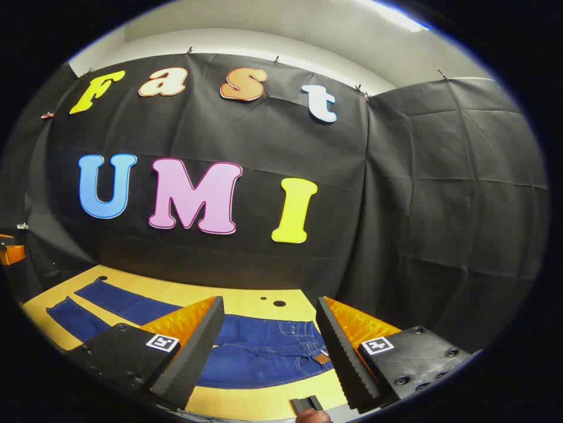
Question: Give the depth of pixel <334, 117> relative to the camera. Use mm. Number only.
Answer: 815

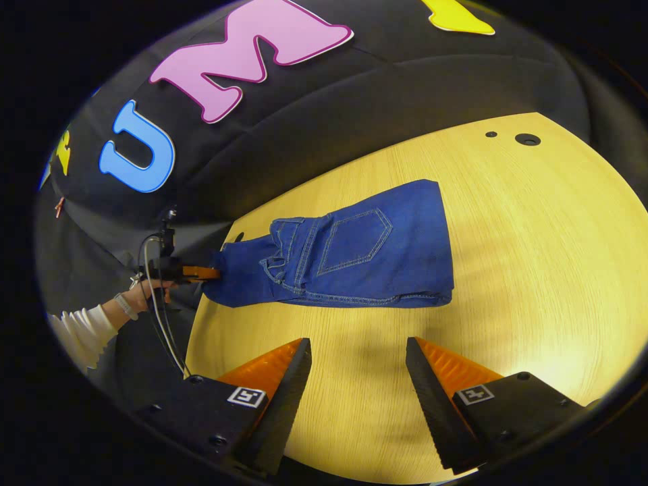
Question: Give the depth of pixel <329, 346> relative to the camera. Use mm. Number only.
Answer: 260

